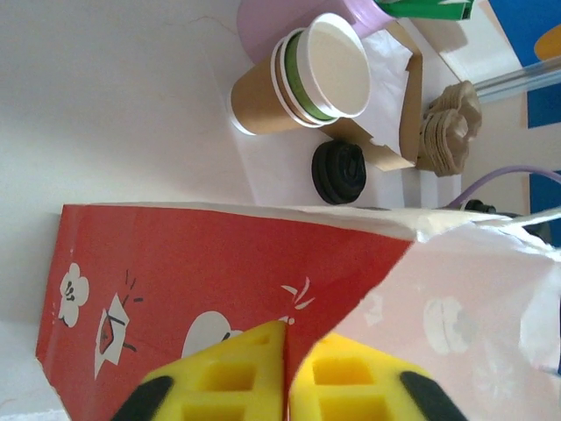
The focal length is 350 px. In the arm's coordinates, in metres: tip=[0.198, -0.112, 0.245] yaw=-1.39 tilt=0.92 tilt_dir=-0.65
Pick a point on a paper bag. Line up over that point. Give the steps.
Paper bag: at (152, 284)
Where the gripper would land: (240, 327)
Gap right in the picture ≈ -0.007 m
Gap up in the picture ≈ 0.010 m
Picture right, in the arm's axes = (cos(yaw), sin(yaw)) = (cos(-1.39), sin(-1.39)) = (0.180, -0.984)
Picture up, in the arm's axes = (-sin(yaw), cos(yaw)) = (0.984, 0.180)
Move = gap right · picture right + gap up · picture up = -0.007 · (0.180, -0.984) + 0.010 · (0.984, 0.180) = (0.009, 0.009) m
Goal = tip + move = (0.198, -0.112) + (0.009, 0.009) = (0.207, -0.103) m
Distance to move = √(0.009² + 0.009²) = 0.013 m
Already lined up (within 0.02 m)? 0.013 < 0.02, so yes
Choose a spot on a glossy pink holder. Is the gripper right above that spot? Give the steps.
Glossy pink holder: at (266, 21)
Where the gripper would land: (240, 327)
Gap right in the picture ≈ 0.152 m
Gap up in the picture ≈ 0.264 m
Picture right, in the arm's axes = (cos(yaw), sin(yaw)) = (cos(-1.39), sin(-1.39)) = (0.180, -0.984)
Picture up, in the arm's axes = (-sin(yaw), cos(yaw)) = (0.984, 0.180)
Move = gap right · picture right + gap up · picture up = 0.152 · (0.180, -0.984) + 0.264 · (0.984, 0.180) = (0.287, -0.102) m
Goal = tip + move = (0.198, -0.112) + (0.287, -0.102) = (0.485, -0.214) m
Distance to move = √(0.287² + (-0.102)²) = 0.305 m
Lined up (within 0.02 m)? 0.305 ≥ 0.02, so no
